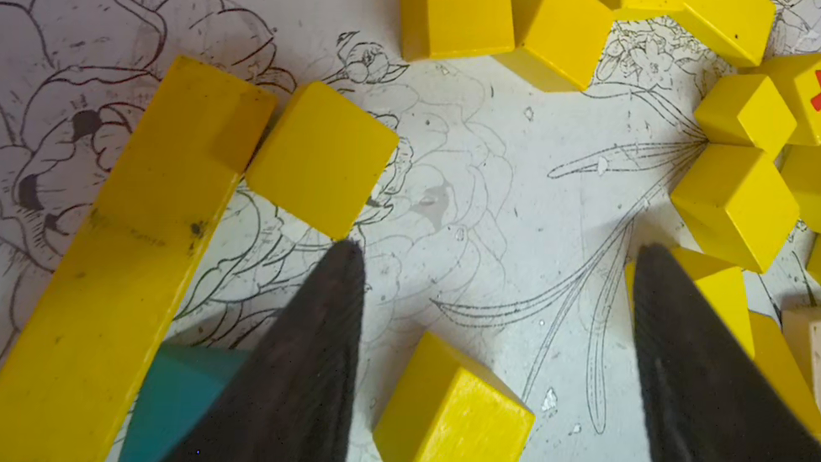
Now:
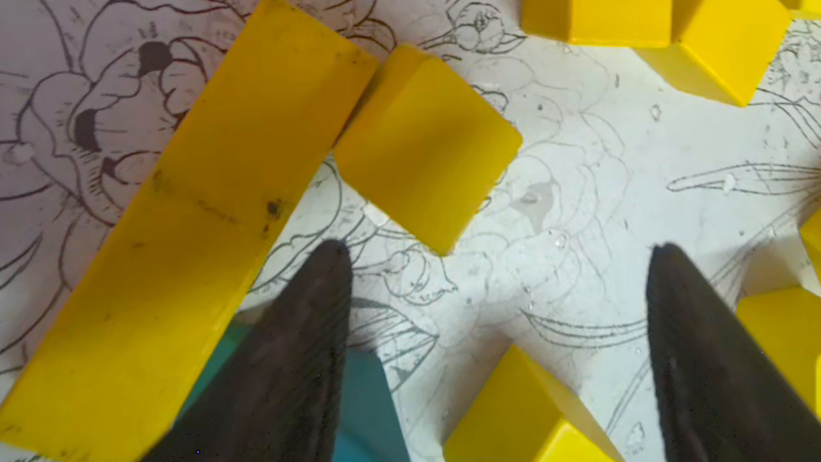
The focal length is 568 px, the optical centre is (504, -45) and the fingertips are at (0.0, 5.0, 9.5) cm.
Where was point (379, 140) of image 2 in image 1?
[282, 162]
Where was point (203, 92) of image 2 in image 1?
[128, 143]
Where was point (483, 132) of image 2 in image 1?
[366, 140]
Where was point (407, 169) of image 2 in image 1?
[305, 181]
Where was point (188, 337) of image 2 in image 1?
[130, 348]
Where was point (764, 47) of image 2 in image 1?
[595, 41]
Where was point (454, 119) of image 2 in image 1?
[341, 134]
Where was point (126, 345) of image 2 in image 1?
[75, 362]
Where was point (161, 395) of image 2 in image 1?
[109, 403]
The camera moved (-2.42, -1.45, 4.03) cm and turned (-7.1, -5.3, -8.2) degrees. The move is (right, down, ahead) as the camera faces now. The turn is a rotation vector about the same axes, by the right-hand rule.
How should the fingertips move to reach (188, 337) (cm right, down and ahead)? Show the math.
In image 1: (130, 348)
Lens distortion: small
Corrected for the turn = (130, 348) rotated by (7.1, 5.3, 8.2) degrees = (182, 189)
Disparity in y = 189 - 337 = -148 px
Pixels from centre = 189 - (-45) = 234 px
Depth = (focal length · move down - pixels from centre · move ahead) / disparity = (568 · (-1.45) - 234 · 4.03) / (-148) = (-823.6 - 943.02) / (-148) = -1766.62 / (-148) = 11.9 cm
Right of the camera ≈ -6.6 cm
Down from the camera ≈ 7.5 cm
From the fingertips = (right, down, depth) - fingertips = (-6.6, 7.5, 11.9) - (0.0, 5.0, 9.5) = (-6.6, 2.5, 2.4) cm
Between the fingers? no
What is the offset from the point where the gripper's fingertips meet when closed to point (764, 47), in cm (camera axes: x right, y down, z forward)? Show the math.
In image 1: (595, 41)
Lens distortion: small
Corrected for the turn = (595, 41) rotated by (7.1, 5.3, 8.2) degrees = (640, -13)
Disparity in x = 640 - 764 = -124 px
Pixels from centre = 640 - 504 = 136 px
Depth = (focal length · move right - pixels from centre · move ahead) / disparity = (568 · (-2.42) - 136 · 4.03) / (-124) = (-1374.56 - 548.08) / (-124) = -1922.64 / (-124) = 15.5 cm
Right of the camera = (x - centre x) · depth / focal length = (764 - 504) · 15.5 / 568 = 7.1 cm
Down from the camera = (y - centre y) · depth / focal length = (47 - (-45)) · 15.5 / 568 = 2.5 cm
From the fingertips = (right, down, depth) - fingertips = (7.1, 2.5, 15.5) - (0.0, 5.0, 9.5) = (7.1, -2.5, 6.0) cm
Between the fingers? no
